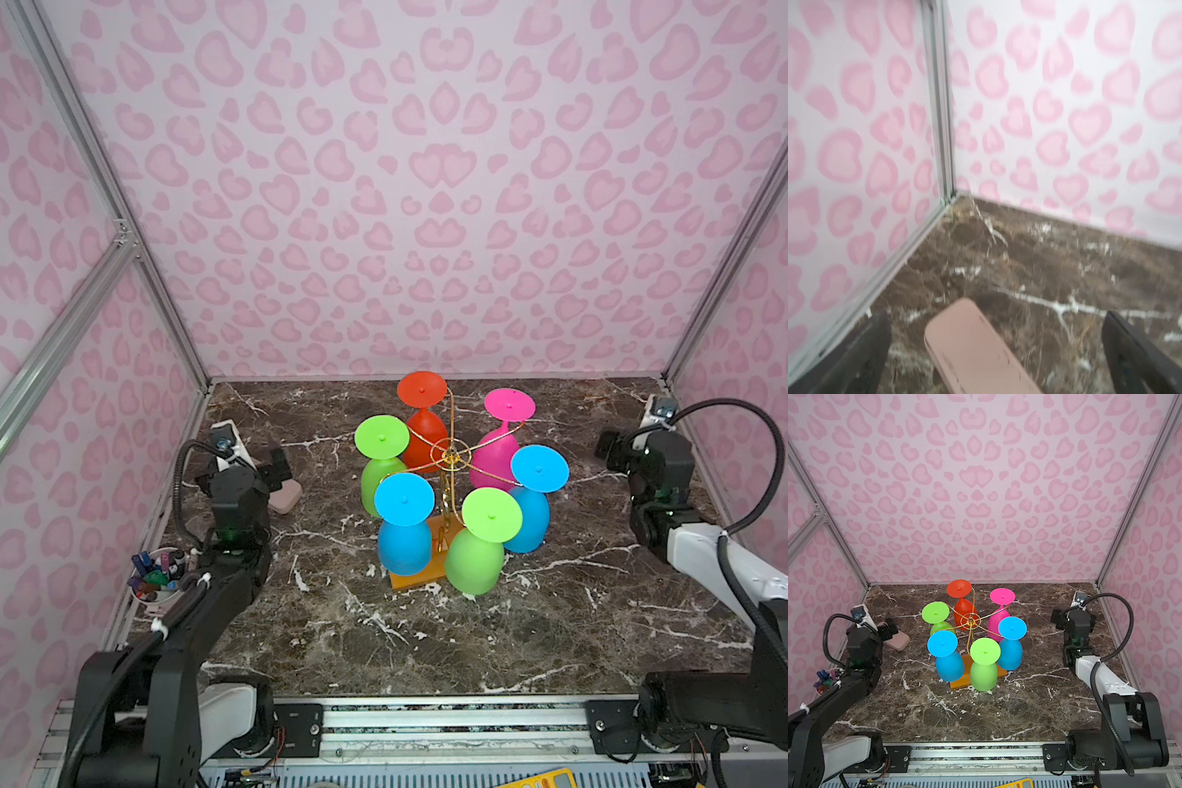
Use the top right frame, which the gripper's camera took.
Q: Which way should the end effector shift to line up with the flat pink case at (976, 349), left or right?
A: left
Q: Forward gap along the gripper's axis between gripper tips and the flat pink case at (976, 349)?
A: 0.089 meters
